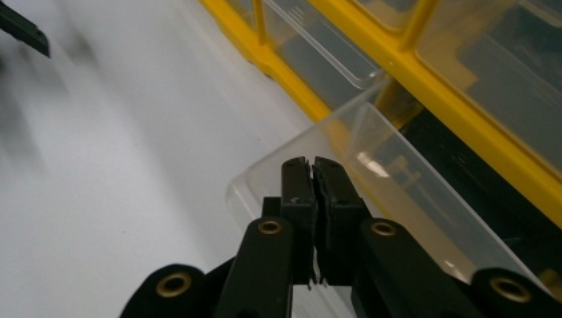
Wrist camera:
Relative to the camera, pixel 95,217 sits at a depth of 0.225 meters.
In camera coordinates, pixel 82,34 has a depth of 0.297 meters.
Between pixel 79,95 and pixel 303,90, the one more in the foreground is pixel 303,90.
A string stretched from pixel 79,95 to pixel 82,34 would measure 0.077 meters.
